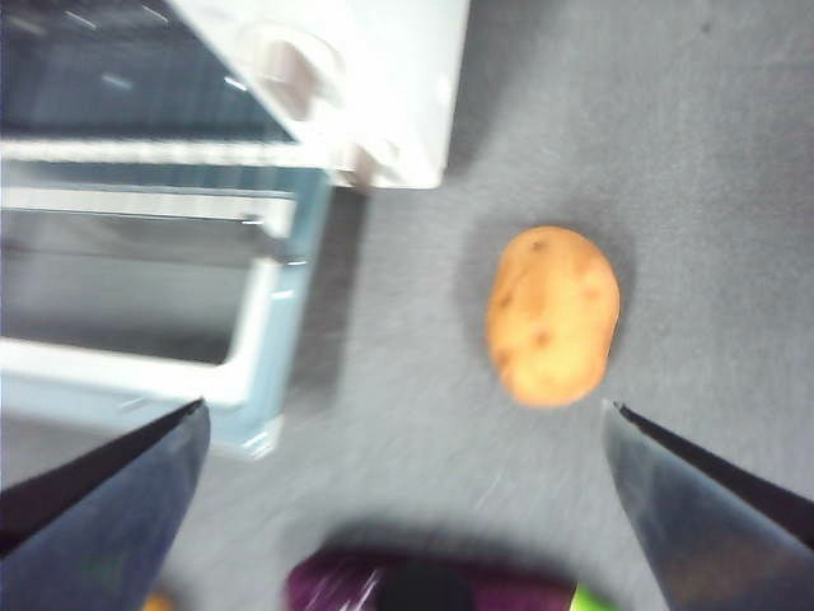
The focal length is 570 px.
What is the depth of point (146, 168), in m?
0.37
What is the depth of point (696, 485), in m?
0.10
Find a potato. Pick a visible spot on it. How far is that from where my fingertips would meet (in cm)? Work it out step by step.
Where the fingertips would meet: at (416, 414), depth ≈ 13.4 cm
Potato: at (552, 315), depth ≈ 27.4 cm
Forward = object depth − fingertip depth = 27.4 − 13.4 = 14.0 cm
Right of the fingertips ≈ 6.5 cm
Down from the fingertips ≈ -2.0 cm
Straight-line distance = √(forward² + right² + down²) = √(14.0² + 6.5² + (-2.0)²) = 15.6 cm
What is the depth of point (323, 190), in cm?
33.9
